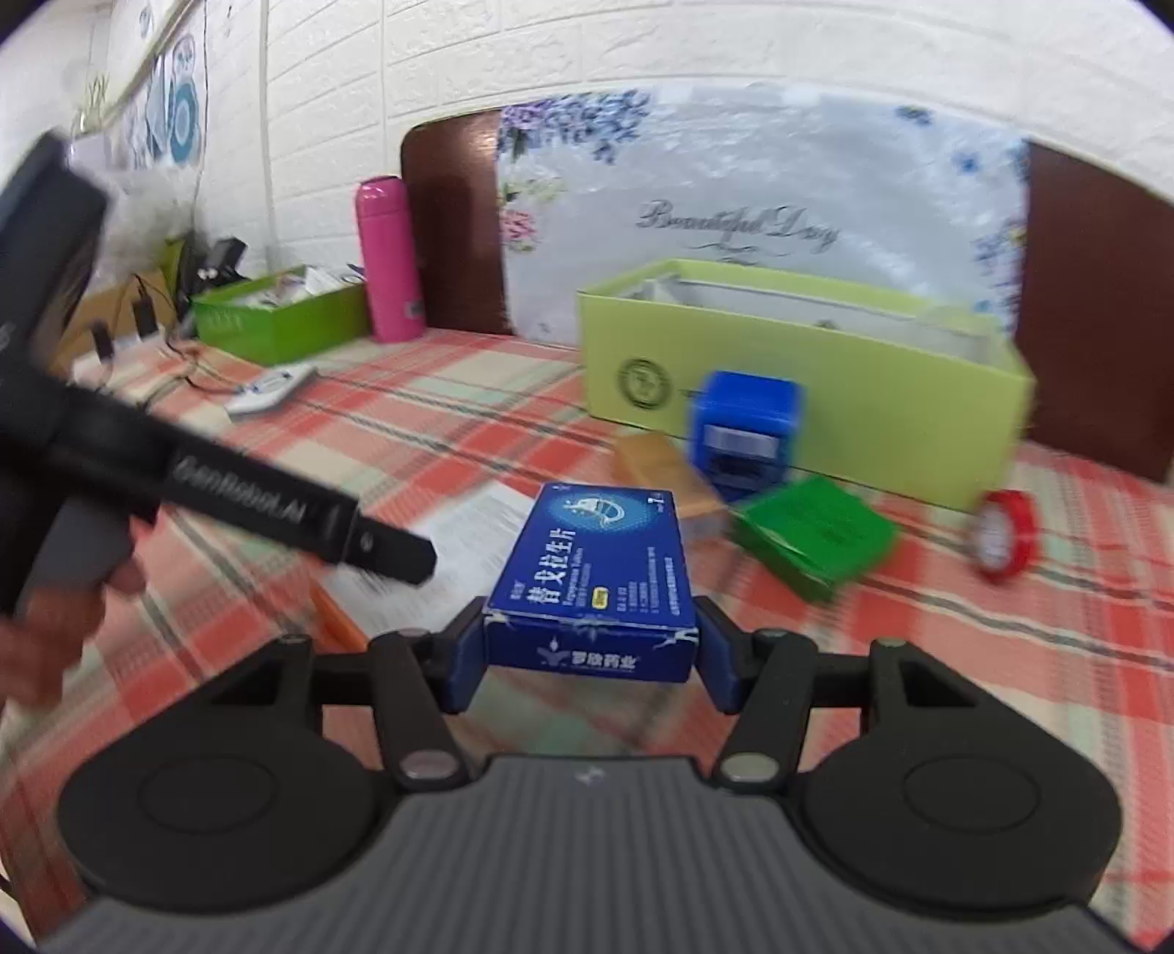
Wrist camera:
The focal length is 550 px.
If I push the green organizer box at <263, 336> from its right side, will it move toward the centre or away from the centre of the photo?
Away from the centre
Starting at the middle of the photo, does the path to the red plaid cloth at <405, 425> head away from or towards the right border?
Away from
